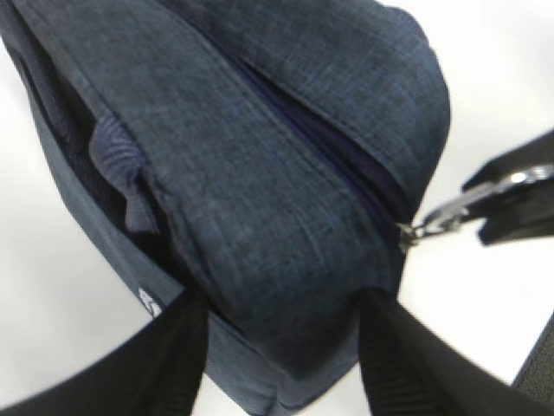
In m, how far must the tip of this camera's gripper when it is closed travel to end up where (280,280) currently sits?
0.023

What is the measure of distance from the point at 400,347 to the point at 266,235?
0.039 m

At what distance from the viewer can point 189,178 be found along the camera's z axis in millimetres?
110

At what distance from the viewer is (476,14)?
40.5 centimetres

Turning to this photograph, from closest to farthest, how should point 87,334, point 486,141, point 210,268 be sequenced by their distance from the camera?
point 210,268 → point 87,334 → point 486,141

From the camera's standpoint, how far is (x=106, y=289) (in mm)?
272

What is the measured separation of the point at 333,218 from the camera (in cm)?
11.1

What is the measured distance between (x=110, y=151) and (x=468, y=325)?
253 millimetres

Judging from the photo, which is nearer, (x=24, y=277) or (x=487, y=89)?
(x=24, y=277)

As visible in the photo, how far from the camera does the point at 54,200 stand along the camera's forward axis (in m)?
0.296

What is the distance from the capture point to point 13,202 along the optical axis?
296 millimetres

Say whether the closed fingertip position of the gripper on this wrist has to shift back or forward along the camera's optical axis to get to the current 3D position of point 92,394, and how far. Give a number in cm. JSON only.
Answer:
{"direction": "back", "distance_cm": 5.4}

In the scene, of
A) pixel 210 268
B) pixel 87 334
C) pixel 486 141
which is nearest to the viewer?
pixel 210 268

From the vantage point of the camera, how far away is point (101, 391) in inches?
2.62

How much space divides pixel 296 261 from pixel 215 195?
0.027 m

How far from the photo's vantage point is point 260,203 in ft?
0.359

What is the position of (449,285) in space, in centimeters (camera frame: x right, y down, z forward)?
(11.6, 6.2, 28.8)

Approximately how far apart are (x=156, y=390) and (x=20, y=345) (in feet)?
0.766

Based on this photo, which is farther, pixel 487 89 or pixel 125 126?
pixel 487 89

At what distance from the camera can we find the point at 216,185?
0.361 ft

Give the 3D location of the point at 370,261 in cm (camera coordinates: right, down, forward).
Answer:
(2.5, 1.8, 11.4)

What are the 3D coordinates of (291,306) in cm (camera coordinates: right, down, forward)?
(0.3, 2.8, 10.4)

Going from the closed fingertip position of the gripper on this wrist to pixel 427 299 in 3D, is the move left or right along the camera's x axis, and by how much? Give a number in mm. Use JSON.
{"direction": "right", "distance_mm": 97}

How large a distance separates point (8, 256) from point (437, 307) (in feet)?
0.924

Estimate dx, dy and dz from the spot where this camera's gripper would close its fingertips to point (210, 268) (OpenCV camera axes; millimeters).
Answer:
(-19, -17, -17)

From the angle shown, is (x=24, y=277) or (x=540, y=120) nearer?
(x=24, y=277)

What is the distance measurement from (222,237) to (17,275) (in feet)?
0.760
